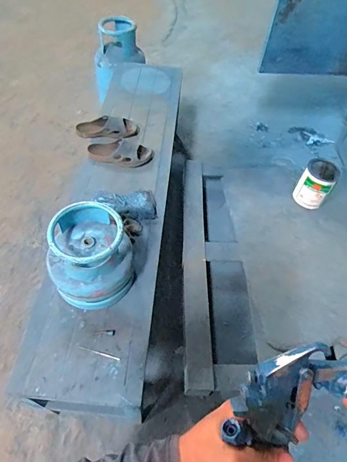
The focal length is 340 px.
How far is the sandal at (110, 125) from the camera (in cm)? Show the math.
Opposite edges: (75, 127), (139, 128)
True span ~ 28.4 cm
Apparent span = sqrt((139 - 75)**2 + (128 - 127)**2) = 64 px
Distance from the camera = focal length * true span / apparent span = 340 * 28.4 / 64 = 150.9 cm
